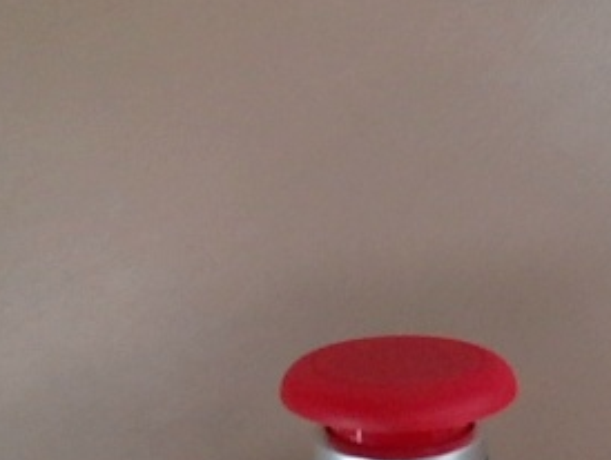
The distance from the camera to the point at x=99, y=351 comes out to 416 millimetres.
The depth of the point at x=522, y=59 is 360 millimetres.
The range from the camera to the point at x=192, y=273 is 402 millimetres.
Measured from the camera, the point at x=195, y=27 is 395 millimetres away.
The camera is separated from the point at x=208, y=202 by 398 millimetres.
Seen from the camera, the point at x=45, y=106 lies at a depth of 415 millimetres.
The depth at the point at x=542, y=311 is 363 millimetres.
